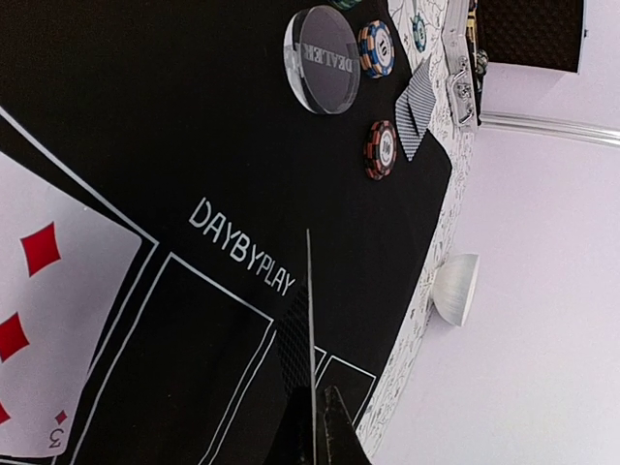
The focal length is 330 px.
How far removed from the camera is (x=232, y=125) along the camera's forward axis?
121 mm

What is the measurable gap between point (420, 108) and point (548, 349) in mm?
442

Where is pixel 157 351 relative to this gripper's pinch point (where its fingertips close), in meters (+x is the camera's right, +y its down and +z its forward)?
(-0.058, -0.008, 0.013)

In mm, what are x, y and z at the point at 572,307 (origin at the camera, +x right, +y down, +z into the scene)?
(449, 133, 437)

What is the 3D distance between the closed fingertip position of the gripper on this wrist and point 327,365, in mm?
134

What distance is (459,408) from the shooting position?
439mm

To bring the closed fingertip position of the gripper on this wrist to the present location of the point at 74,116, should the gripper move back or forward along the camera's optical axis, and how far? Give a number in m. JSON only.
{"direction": "back", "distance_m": 0.022}

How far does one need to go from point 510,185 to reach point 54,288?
74.0 centimetres

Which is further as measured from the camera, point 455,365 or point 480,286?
point 480,286

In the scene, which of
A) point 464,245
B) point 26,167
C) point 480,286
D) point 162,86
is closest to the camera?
point 26,167

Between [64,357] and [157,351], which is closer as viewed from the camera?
[64,357]

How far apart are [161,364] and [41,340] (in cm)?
4.9

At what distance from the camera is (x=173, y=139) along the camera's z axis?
101 millimetres

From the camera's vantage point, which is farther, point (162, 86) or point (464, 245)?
point (464, 245)

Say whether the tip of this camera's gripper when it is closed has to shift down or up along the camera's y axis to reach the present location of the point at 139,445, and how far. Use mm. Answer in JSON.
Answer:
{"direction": "down", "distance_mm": 34}

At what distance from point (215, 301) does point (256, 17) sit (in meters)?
0.120

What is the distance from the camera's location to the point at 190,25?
0.094 m

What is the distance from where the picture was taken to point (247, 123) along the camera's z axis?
5.04 inches

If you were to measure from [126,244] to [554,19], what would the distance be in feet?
2.240

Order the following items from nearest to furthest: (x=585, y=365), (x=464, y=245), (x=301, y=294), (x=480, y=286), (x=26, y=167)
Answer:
(x=26, y=167)
(x=301, y=294)
(x=585, y=365)
(x=480, y=286)
(x=464, y=245)

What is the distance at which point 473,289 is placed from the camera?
52.9cm

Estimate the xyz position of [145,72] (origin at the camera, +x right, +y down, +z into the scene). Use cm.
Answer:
(-5.2, -4.9, 8.6)

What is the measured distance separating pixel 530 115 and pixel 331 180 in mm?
729

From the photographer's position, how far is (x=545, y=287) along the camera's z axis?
47.8 centimetres

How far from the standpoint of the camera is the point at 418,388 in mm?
486

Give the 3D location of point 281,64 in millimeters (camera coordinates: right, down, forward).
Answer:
(-14, -75, 137)

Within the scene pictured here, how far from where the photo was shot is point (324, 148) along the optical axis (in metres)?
0.176
